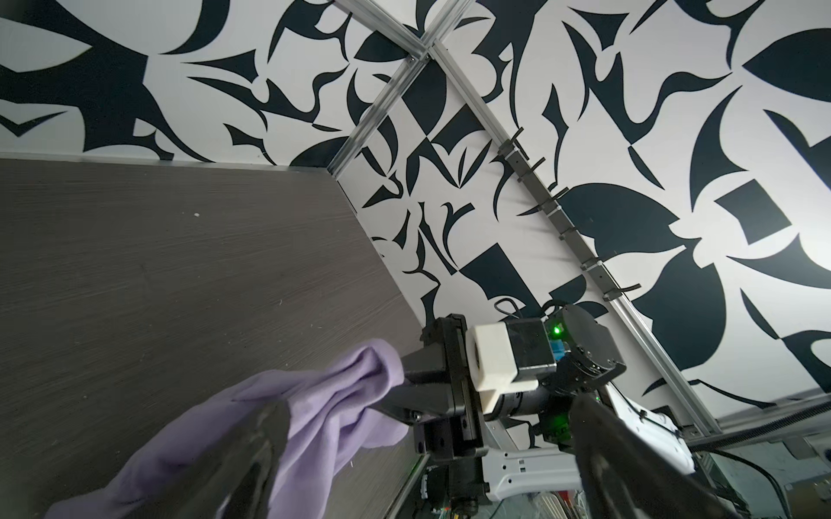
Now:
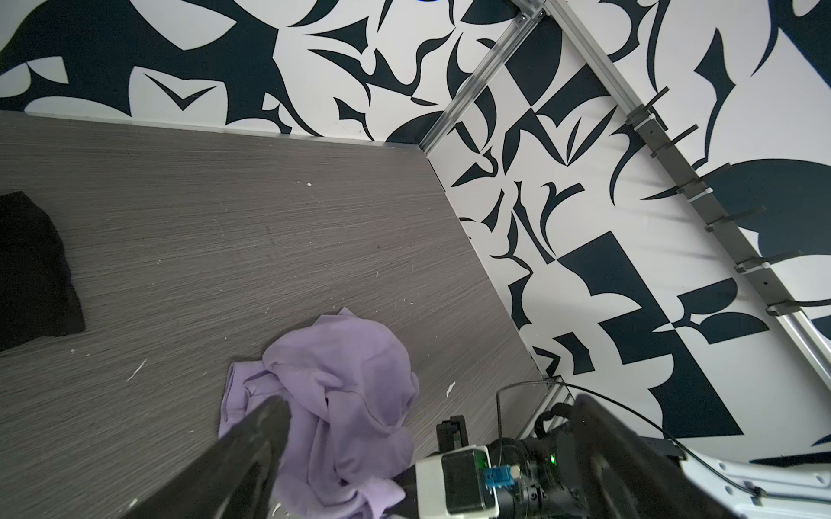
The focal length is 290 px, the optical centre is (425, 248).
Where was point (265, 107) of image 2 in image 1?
[137, 133]
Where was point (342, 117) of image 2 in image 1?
[235, 143]
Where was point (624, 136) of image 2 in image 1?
[499, 164]
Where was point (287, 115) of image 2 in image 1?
[167, 141]
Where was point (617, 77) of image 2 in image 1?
[489, 115]
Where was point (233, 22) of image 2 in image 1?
[86, 46]
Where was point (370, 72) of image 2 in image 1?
[264, 100]
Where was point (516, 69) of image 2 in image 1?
[411, 102]
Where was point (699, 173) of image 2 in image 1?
[551, 194]
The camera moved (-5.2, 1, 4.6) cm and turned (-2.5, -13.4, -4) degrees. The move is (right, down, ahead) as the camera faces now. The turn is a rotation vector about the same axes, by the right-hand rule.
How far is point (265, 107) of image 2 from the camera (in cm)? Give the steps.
Match in image 1: (137, 133)
Lens distortion: small, but non-square pixels can throw off triangulation
Estimated depth ~ 54.3 cm
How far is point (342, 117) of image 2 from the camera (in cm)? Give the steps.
Match in image 1: (235, 143)
Lens distortion: small, but non-square pixels can throw off triangulation
Estimated depth ~ 65.7 cm
